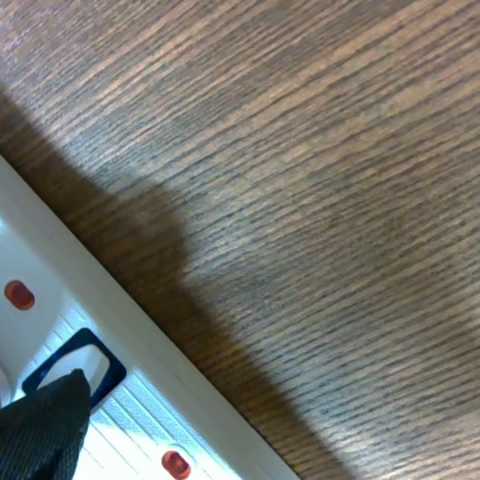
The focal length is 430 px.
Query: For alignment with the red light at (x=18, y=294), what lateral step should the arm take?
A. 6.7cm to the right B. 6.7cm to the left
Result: B
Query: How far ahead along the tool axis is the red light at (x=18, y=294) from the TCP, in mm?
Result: 17mm
